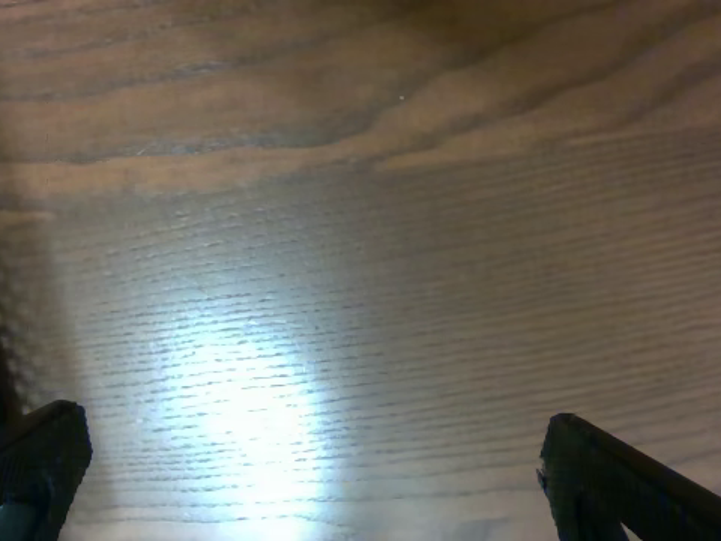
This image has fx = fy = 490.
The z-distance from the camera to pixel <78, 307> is 21 cm.
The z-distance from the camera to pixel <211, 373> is 22 cm.
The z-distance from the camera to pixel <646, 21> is 19 cm.
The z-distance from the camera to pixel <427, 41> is 19 cm.
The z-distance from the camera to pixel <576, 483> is 9 cm.
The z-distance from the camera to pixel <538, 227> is 21 cm.
